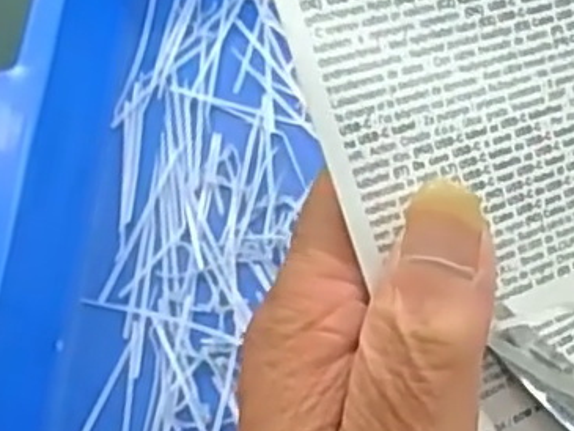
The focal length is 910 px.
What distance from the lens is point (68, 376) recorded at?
35.6 centimetres

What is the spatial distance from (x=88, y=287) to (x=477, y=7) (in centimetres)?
21.9

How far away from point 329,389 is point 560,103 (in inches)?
3.19

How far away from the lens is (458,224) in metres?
0.173

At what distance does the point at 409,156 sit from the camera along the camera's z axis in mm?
187

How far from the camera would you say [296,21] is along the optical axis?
0.181m

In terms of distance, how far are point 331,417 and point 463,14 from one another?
8.6 cm

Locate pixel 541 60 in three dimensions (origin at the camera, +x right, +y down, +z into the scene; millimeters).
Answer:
(55, -34, 195)

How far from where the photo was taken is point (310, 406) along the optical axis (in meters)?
0.173

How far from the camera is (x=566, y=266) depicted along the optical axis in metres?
0.198

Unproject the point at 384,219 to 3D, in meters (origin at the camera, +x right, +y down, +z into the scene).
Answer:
(0.020, 0.001, 0.186)

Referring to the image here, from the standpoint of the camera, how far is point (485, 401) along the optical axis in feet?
0.621

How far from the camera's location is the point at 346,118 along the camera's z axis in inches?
7.24

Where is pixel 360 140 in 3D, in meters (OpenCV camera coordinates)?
(0.015, -0.015, 0.184)

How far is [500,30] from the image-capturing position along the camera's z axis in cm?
19.3
